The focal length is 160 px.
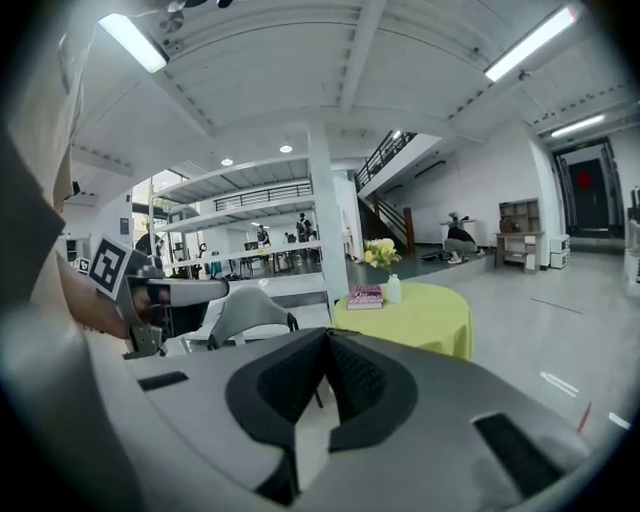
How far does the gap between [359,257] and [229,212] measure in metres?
3.301

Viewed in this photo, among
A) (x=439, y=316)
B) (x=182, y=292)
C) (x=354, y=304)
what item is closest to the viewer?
(x=182, y=292)

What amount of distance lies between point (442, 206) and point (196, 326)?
5435mm

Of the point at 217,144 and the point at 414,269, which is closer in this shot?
the point at 217,144

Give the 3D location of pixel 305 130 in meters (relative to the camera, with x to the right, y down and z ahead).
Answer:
(-0.219, -1.814, 1.911)

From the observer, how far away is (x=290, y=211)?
1.949 metres

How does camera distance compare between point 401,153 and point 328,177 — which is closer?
point 328,177

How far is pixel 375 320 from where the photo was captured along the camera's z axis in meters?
0.595

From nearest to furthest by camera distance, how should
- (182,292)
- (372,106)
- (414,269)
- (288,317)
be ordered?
(182,292)
(288,317)
(372,106)
(414,269)

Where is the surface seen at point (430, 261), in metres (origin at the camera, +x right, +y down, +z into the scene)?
(2.261, 0.138, 2.834)

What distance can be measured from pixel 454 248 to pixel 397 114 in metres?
2.610

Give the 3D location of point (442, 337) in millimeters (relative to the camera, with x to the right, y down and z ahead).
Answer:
(378, 259, 390)

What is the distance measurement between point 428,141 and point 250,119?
11.222ft

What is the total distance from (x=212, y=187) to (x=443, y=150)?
16.358ft

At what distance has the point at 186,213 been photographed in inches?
60.29

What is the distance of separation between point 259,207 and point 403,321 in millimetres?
1410

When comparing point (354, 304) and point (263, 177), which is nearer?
point (354, 304)

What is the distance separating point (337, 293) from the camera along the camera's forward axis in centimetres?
199.4

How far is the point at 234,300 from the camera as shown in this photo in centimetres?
98.0

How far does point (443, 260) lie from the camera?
2.697 meters

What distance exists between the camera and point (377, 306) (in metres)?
0.675

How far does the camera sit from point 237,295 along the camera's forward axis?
1.003 metres

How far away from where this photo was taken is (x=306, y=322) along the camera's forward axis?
1.716 meters
